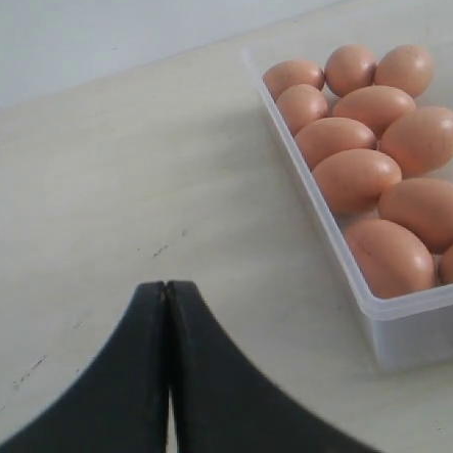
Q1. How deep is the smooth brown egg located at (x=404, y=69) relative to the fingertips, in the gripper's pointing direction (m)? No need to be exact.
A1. roughly 0.31 m

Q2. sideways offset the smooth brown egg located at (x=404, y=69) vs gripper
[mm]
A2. 191 mm right

